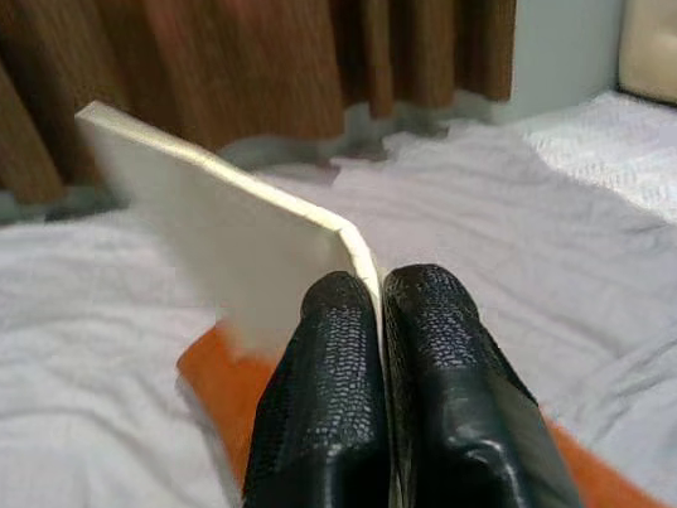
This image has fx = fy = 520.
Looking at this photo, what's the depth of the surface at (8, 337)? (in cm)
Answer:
65.5
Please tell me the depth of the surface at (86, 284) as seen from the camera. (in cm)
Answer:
75.9
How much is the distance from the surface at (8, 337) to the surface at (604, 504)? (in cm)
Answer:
68.7
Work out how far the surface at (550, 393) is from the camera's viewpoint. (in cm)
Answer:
47.9
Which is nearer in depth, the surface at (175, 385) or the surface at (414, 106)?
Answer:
surface at (175, 385)
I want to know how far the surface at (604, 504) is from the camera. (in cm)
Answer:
31.0
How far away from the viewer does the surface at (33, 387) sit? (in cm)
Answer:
56.9
